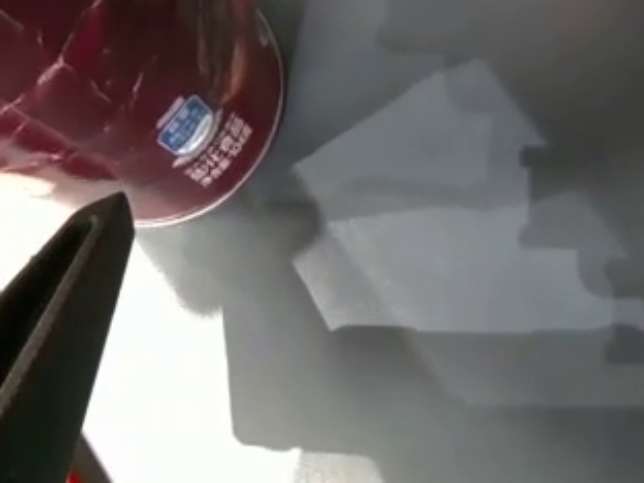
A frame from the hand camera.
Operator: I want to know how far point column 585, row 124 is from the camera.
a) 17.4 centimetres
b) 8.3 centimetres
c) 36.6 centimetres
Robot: a)
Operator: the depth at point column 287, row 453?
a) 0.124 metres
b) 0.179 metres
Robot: b)
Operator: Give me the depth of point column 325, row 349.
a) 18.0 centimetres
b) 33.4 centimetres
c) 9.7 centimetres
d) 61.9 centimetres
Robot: a)
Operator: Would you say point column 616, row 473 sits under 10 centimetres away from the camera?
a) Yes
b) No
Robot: b)
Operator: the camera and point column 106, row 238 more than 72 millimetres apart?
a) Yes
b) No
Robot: a)
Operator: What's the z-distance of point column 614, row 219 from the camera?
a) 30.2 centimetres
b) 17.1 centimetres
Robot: b)
